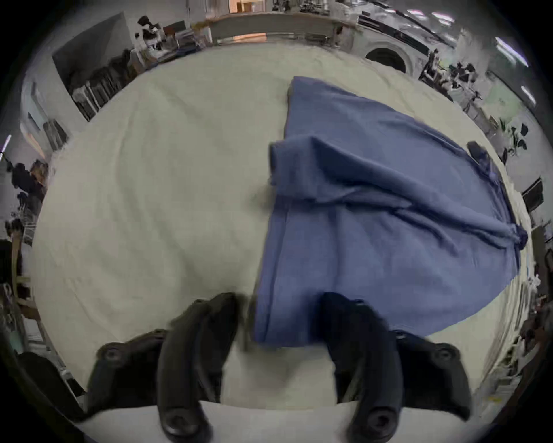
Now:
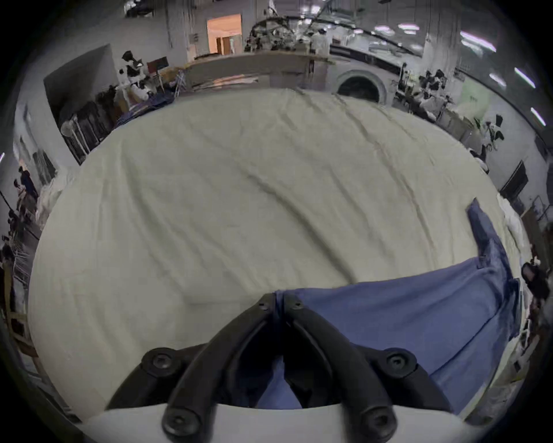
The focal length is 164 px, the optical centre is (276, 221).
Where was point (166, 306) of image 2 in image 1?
[195, 175]
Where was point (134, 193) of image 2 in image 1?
[169, 104]
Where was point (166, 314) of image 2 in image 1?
[193, 183]
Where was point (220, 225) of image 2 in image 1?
[262, 113]
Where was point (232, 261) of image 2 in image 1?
[274, 136]
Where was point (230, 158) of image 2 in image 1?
[268, 78]
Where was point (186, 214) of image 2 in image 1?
[227, 108]
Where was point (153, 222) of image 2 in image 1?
[190, 116]
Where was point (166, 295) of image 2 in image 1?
[198, 165]
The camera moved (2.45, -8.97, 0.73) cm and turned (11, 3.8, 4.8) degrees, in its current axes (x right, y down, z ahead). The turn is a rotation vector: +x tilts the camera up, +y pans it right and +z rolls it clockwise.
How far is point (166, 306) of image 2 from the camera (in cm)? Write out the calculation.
Match in image 1: (195, 175)
Lens distortion: too large to triangulate
Depth by eye ≈ 12.0 cm
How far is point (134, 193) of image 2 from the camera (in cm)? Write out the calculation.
Match in image 1: (169, 104)
Lens distortion: too large to triangulate
Depth by eye ≈ 19.0 cm
